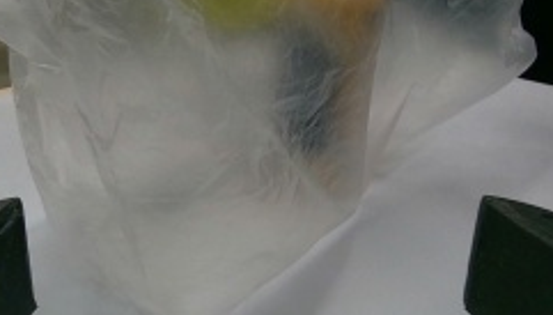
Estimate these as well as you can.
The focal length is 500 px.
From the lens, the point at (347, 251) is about twenty-nine centimetres away.
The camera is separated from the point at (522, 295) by nine centimetres.
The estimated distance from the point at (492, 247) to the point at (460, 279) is twenty centimetres.
